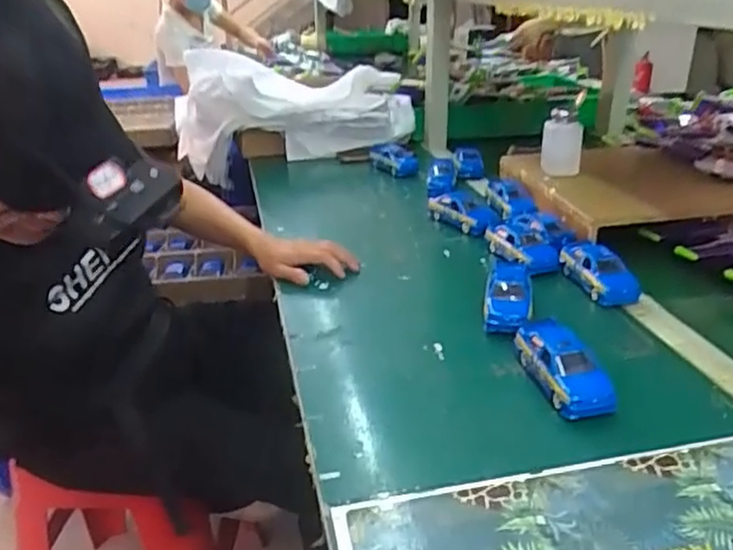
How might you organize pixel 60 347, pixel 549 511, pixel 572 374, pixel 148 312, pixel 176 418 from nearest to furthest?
1. pixel 549 511
2. pixel 572 374
3. pixel 60 347
4. pixel 176 418
5. pixel 148 312

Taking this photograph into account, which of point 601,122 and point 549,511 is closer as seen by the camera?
point 549,511

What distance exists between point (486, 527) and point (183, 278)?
974 millimetres

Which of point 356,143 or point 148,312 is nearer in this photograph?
point 148,312

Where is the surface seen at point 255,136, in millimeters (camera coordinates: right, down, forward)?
(-268, -335, 1584)

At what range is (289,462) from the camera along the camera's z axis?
88.6 centimetres

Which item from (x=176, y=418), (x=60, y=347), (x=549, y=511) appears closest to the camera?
(x=549, y=511)

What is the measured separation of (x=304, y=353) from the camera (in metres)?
0.729

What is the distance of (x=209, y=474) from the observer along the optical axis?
2.859 ft

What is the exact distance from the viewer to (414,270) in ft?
2.975

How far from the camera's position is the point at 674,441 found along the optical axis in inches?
22.21

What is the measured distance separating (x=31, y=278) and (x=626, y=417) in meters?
0.662

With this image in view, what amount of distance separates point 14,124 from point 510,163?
0.897 meters

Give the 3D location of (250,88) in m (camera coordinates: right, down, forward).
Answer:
(-0.260, -0.417, 1.468)

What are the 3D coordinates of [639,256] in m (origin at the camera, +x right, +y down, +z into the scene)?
(0.398, -0.026, 0.951)

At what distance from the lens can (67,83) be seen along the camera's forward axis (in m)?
0.602

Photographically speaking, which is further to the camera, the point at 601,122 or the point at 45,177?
the point at 601,122

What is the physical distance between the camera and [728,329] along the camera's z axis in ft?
2.799

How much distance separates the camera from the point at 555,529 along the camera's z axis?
481 millimetres

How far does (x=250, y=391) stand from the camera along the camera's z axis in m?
0.970

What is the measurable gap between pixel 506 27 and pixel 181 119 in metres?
1.418

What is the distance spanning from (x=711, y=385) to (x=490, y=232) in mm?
399

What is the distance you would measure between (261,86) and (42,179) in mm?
974
